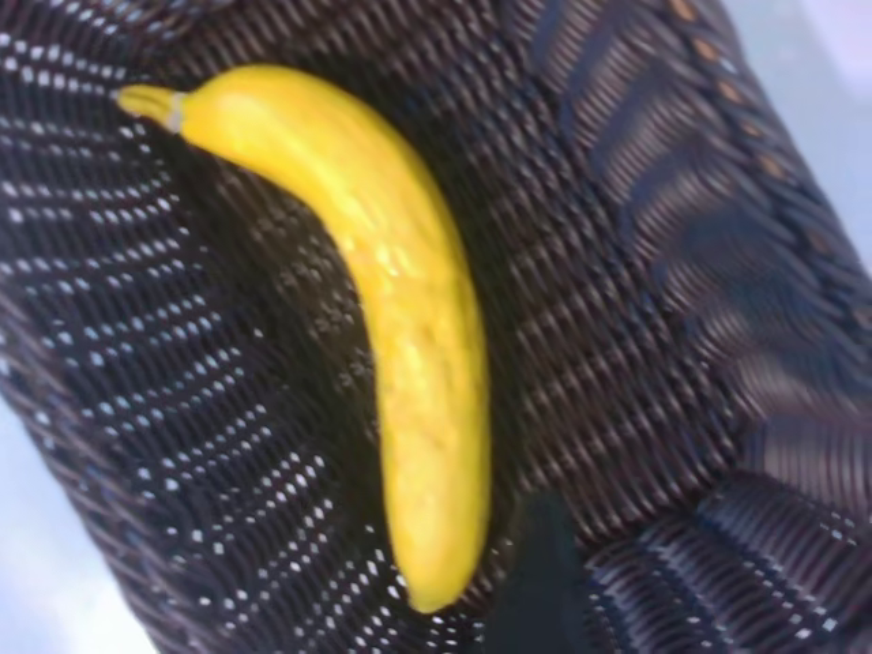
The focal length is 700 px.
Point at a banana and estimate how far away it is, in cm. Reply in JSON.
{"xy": [410, 342], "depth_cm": 22.8}
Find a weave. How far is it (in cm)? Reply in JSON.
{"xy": [654, 342], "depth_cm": 25.8}
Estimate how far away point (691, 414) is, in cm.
25.7
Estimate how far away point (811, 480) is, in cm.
20.8
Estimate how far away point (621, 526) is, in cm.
26.0
